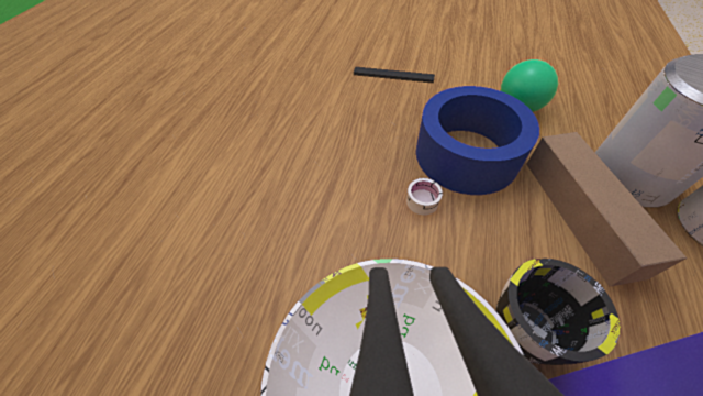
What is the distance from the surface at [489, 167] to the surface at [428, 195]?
6 cm
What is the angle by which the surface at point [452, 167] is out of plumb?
0°
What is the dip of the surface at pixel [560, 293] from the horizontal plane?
82°
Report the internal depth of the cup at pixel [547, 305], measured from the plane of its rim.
5 cm
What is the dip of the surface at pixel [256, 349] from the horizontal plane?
0°
